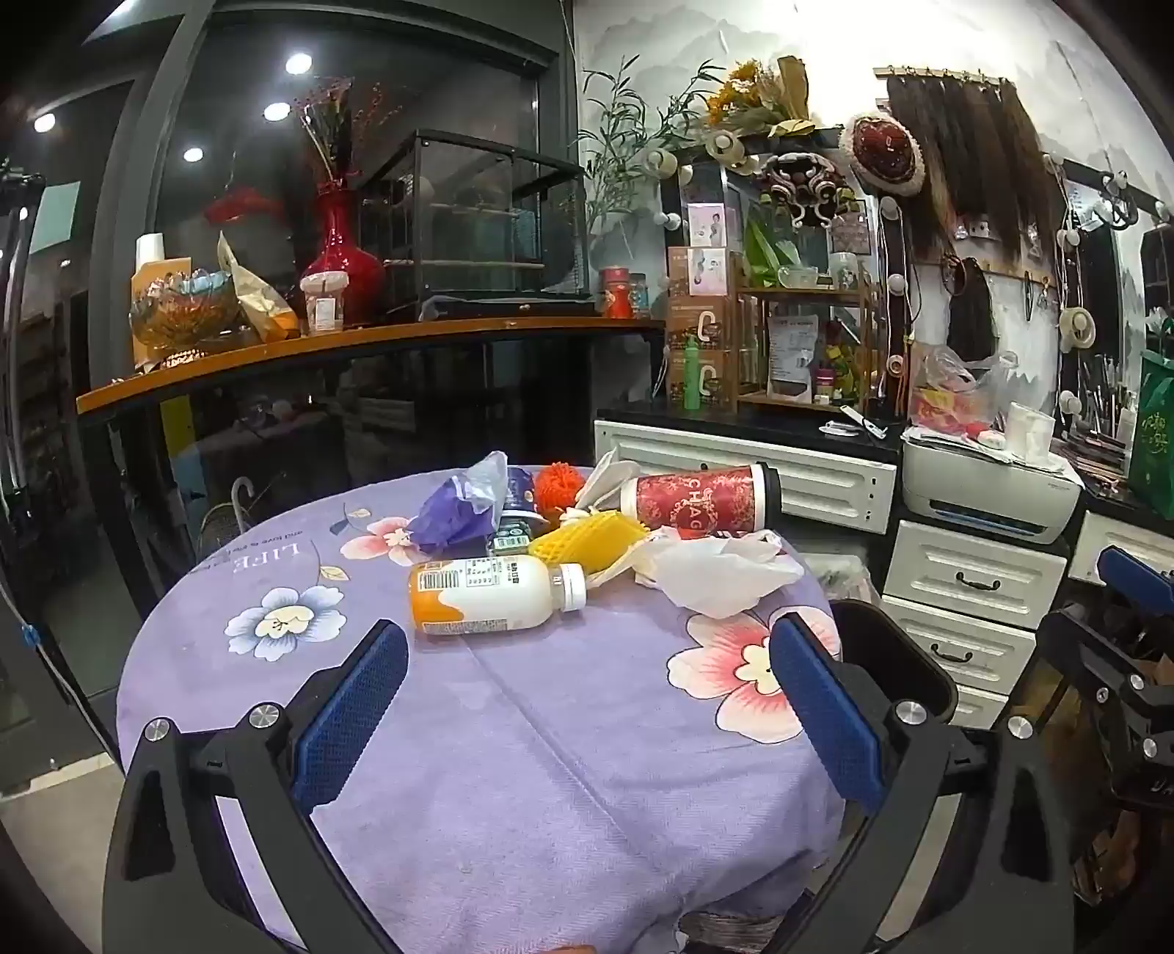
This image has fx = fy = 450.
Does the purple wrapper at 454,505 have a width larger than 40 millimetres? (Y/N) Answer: Y
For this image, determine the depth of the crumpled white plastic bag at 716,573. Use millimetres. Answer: 317 millimetres, roughly.
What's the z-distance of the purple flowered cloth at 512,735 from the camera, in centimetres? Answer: Roughly 25.0 centimetres.
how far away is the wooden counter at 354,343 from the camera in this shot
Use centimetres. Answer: Estimated at 70.2 centimetres.
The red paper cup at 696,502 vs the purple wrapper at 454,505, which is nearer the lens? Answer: The purple wrapper is in front.
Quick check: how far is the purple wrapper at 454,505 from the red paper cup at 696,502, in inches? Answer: Estimated: 10.0 inches.
